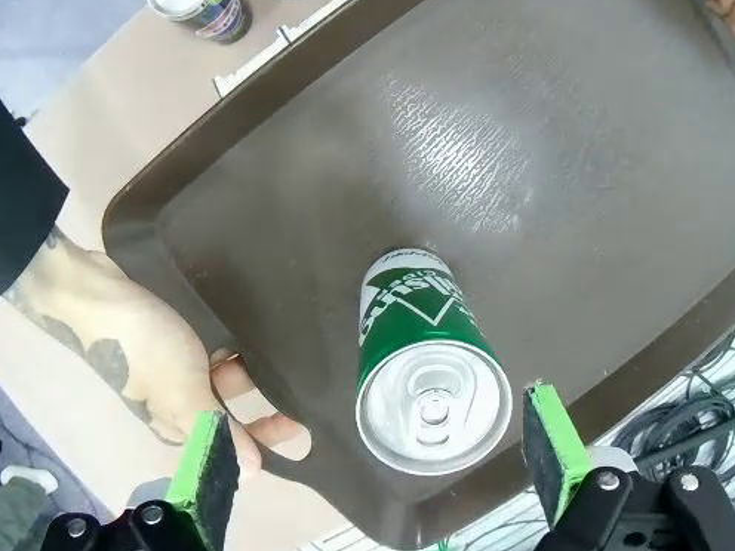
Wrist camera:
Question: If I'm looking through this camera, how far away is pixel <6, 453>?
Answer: 166 centimetres

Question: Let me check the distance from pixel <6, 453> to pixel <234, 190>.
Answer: 205 centimetres

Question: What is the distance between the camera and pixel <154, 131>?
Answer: 49 centimetres

